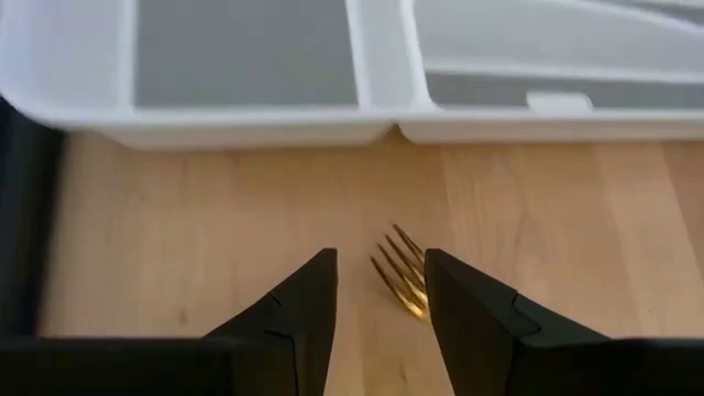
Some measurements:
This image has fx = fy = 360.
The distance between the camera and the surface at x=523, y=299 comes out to 7.0 centimetres.
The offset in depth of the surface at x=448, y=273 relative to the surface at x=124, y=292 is -3.4 centimetres.
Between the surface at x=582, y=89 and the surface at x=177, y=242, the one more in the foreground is the surface at x=177, y=242.
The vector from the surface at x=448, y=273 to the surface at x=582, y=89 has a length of 16.7 centimetres.
